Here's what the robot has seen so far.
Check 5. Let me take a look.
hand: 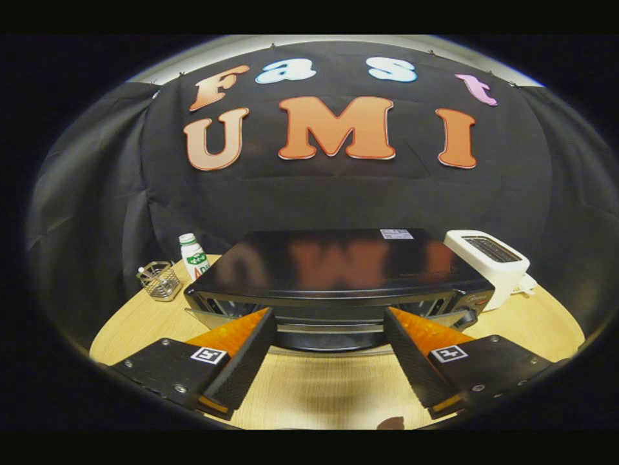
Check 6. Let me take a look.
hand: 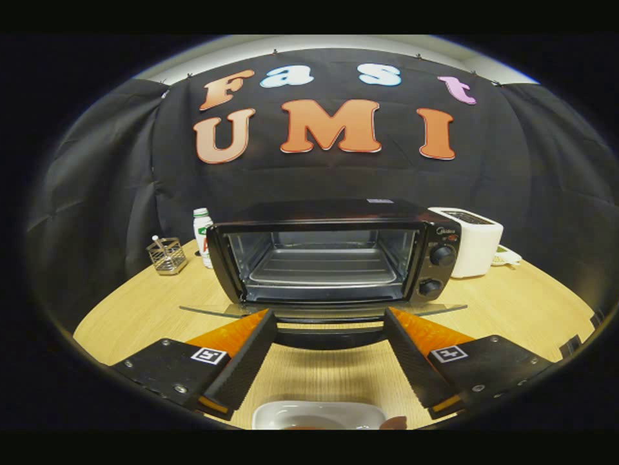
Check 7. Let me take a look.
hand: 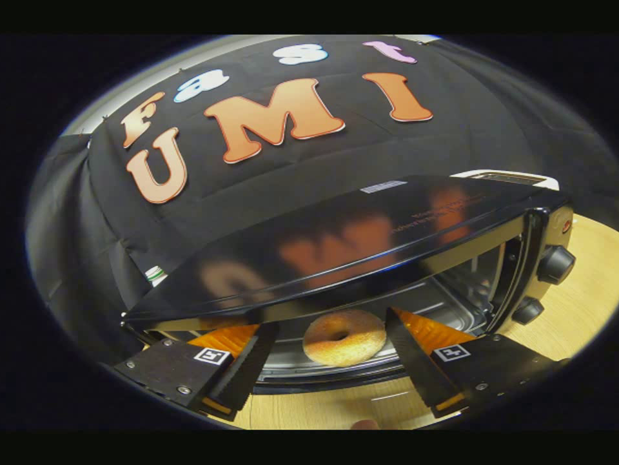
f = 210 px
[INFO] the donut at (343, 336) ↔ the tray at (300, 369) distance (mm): 54
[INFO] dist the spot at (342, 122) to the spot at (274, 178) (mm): 292
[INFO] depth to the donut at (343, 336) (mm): 139
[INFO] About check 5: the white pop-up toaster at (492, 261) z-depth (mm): 257
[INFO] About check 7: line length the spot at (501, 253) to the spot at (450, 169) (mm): 661
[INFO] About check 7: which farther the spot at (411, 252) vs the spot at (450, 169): spot at (450, 169)
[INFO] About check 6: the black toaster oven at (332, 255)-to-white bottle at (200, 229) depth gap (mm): 70
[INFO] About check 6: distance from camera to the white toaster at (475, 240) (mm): 328
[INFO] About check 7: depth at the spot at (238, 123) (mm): 550
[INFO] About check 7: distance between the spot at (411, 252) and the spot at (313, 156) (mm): 580
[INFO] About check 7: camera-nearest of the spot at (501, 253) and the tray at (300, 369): spot at (501, 253)
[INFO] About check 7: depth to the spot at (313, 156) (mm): 586
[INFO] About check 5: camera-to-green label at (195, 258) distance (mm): 414
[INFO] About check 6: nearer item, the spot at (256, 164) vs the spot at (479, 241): spot at (479, 241)
